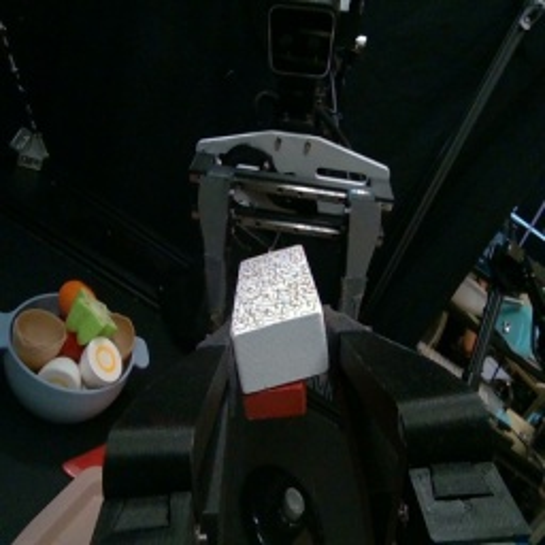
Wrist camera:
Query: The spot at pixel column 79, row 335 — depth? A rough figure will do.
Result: about 27 centimeters
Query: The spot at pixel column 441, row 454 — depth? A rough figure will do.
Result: about 7 centimeters
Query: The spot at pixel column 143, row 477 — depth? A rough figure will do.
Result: about 7 centimeters
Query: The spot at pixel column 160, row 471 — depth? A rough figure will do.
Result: about 7 centimeters
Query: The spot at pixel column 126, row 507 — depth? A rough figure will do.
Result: about 7 centimeters
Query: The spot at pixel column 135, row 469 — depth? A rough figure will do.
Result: about 7 centimeters
